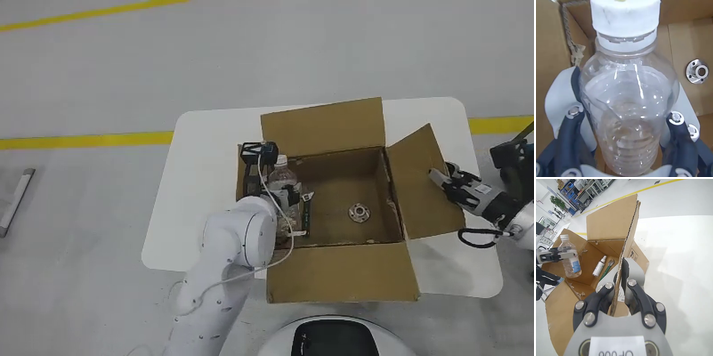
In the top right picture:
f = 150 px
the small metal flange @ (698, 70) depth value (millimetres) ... 349
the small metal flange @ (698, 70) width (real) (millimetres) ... 55
